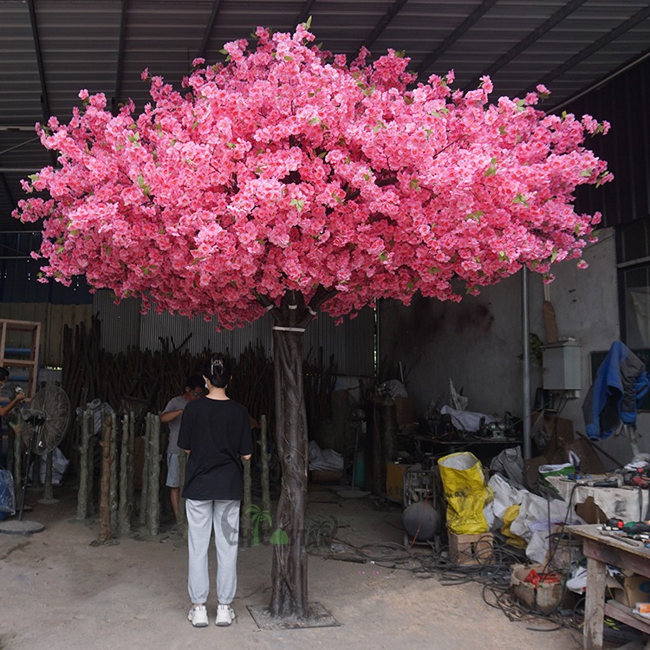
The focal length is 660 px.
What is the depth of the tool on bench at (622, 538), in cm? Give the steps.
Edges: (600, 530), (640, 545)
Actual size ≈ 29.9 cm
Size in the image = √((640 − 600)² + (545 − 530)²) = 43 px
Depth = focal length × actual size ÷ size in the image = 660 × 29.9 ÷ 43 = 458.9 cm
